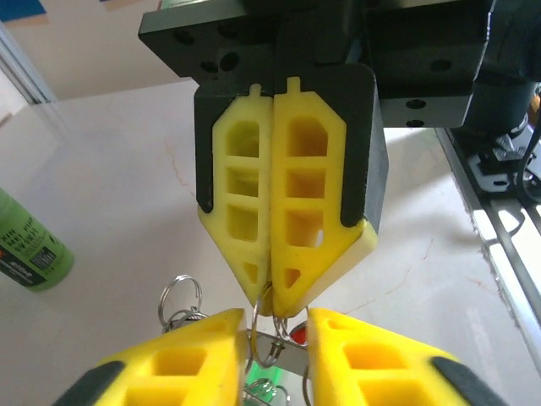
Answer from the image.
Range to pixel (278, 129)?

0.088 m

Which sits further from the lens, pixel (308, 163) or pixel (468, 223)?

pixel (468, 223)

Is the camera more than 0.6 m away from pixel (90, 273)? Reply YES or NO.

NO

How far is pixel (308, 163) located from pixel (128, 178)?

0.379 m

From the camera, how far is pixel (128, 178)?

0.414 m

